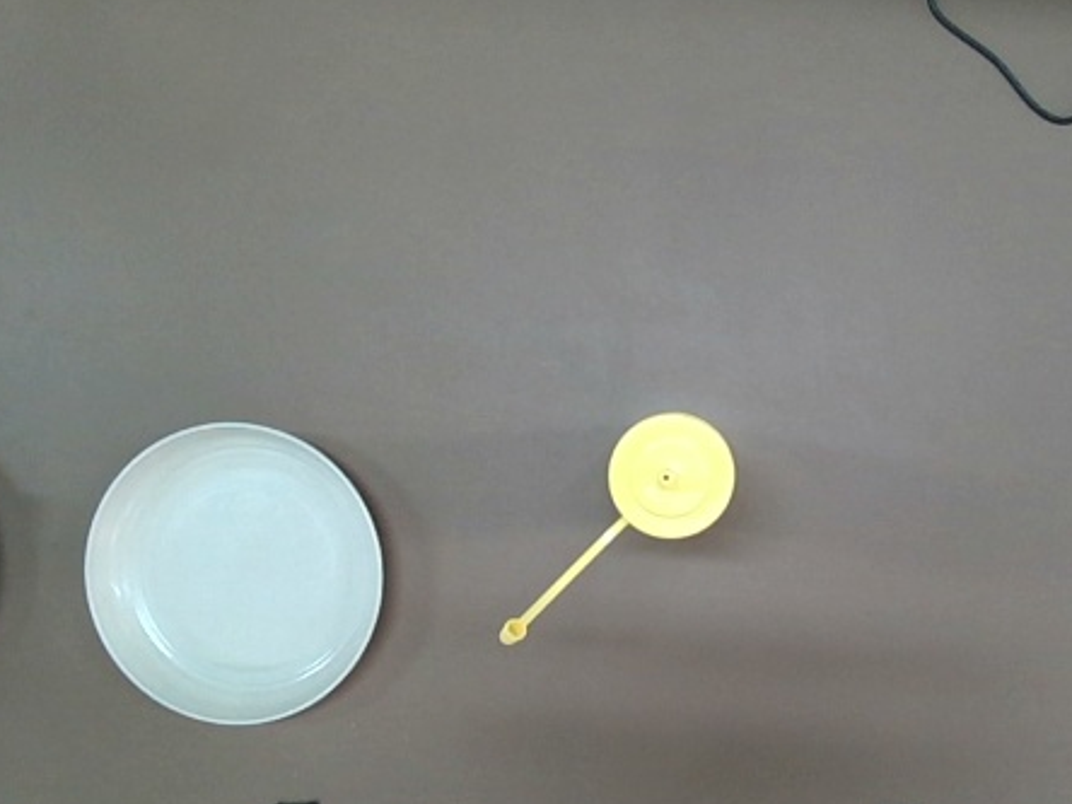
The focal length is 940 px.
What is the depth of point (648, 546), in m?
0.62
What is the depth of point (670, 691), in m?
0.63
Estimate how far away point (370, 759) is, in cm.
63.4
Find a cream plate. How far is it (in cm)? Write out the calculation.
Location: (235, 554)
Edge pixels: (234, 423), (234, 723)
Size in pixels = 723 - 423 = 300 px
Actual size ≈ 19.8 cm
Depth = focal length × actual size / size in pixels = 940 × 19.8 / 300 = 62.0 cm
